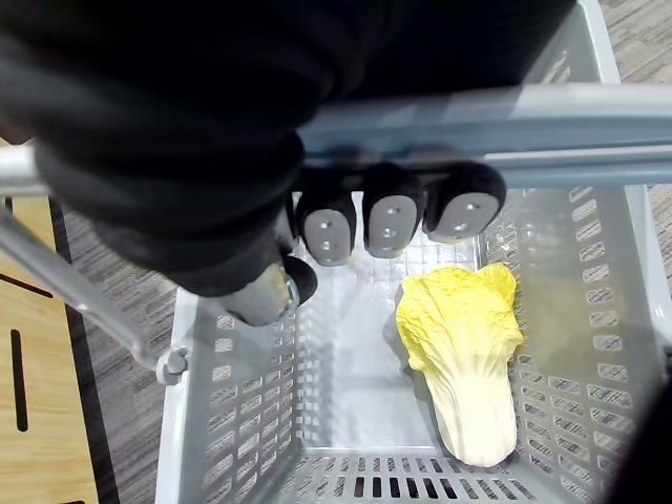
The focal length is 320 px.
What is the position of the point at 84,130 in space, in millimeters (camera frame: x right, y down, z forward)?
(-32, -17, 41)

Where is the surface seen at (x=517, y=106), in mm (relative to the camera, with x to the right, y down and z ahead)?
(40, -33, 67)

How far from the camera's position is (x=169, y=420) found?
15.2cm

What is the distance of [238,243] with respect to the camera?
62mm

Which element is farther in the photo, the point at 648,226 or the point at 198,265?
the point at 648,226

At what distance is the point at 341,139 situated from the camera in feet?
0.244

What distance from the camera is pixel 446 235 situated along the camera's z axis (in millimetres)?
99

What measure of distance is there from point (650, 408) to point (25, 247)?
0.226m

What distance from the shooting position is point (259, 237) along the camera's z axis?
0.213 ft

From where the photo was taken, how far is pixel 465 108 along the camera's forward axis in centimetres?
6.8

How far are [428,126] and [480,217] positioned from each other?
0.107 ft

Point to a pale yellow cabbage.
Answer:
[461, 356]

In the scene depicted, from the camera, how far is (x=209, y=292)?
7.7cm

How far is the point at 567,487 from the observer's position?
0.192 metres

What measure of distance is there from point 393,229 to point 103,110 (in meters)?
0.070

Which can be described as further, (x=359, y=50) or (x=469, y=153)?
(x=469, y=153)

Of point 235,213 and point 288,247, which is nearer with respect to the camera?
point 235,213

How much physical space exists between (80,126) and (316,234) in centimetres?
5.9
